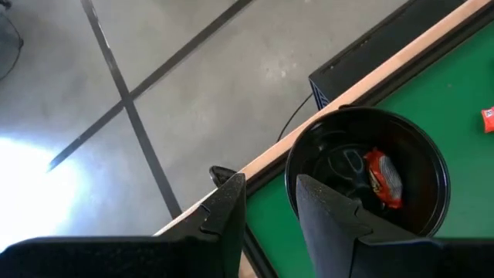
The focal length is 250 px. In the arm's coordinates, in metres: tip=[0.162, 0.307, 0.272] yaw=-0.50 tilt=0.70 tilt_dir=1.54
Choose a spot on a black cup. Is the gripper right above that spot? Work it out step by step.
Black cup: pixel (357, 128)
Going straight down, the gripper lands at: (325, 201)
Offset right in the picture ≈ 0.050 m
Offset up in the picture ≈ 0.083 m
Picture right, in the arm's axes = (cos(yaw), sin(yaw)) = (cos(-0.50), sin(-0.50)) = (0.878, -0.479)
Picture up, in the arm's axes = (-sin(yaw), cos(yaw)) = (0.479, 0.878)
Move = offset right × picture right + offset up × picture up = 0.050 × (0.878, -0.479) + 0.083 × (0.479, 0.878) = (0.084, 0.049) m
New position = tip + move = (0.162, 0.307) + (0.084, 0.049) = (0.246, 0.356) m
Length of the move = √(0.084² + 0.049²) = 0.097 m
Lined up (within 0.02 m)? 0.097 ≥ 0.02, so no
